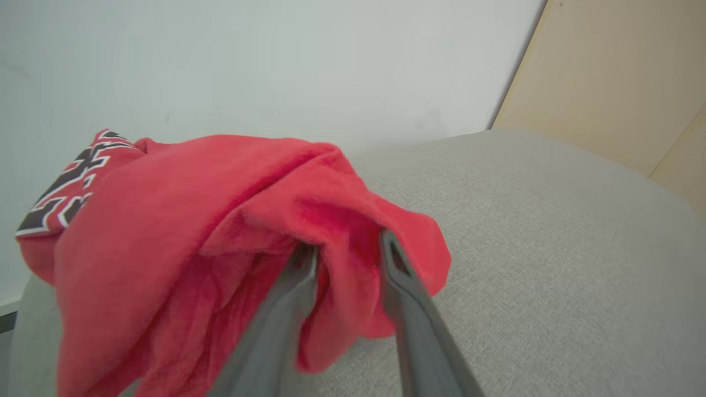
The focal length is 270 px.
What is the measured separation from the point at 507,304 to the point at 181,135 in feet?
1.72

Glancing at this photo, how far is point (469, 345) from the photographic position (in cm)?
16.5

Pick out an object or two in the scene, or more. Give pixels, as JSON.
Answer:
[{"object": "clothing", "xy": [193, 220]}]

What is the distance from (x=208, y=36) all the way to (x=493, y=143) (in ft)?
1.62

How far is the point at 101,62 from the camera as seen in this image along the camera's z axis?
342 millimetres

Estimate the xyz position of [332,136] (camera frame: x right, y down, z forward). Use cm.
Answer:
(-4.8, -20.0, 64.7)

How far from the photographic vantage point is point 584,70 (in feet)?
2.41

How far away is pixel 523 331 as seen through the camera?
0.579ft

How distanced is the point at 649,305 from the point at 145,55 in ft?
2.10

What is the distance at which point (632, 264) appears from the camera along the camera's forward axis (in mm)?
248

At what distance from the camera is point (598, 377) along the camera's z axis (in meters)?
0.16

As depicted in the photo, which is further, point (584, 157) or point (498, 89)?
point (498, 89)

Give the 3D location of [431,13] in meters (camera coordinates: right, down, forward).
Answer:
(0.183, -0.478, 0.609)

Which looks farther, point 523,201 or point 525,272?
point 523,201

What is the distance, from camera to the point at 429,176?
13.14 inches

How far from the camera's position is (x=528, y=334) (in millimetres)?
175

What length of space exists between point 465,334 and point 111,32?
0.53 meters

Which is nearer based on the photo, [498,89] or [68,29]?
[68,29]
